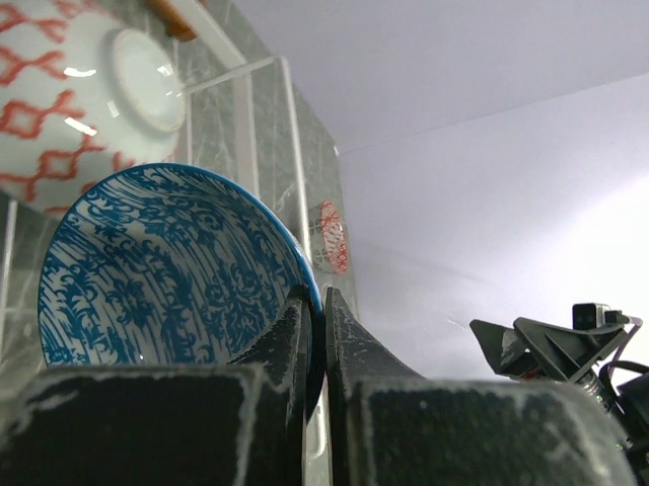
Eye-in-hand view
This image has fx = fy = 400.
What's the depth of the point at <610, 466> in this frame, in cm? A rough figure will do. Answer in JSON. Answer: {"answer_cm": 3}
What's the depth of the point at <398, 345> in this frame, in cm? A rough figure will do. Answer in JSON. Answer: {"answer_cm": 90}
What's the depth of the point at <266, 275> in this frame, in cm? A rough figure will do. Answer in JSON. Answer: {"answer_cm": 16}
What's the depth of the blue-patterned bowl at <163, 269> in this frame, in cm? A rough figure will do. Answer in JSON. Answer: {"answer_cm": 17}
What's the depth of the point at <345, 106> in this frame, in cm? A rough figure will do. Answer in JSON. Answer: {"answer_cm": 86}
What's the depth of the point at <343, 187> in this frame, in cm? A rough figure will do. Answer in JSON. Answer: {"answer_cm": 102}
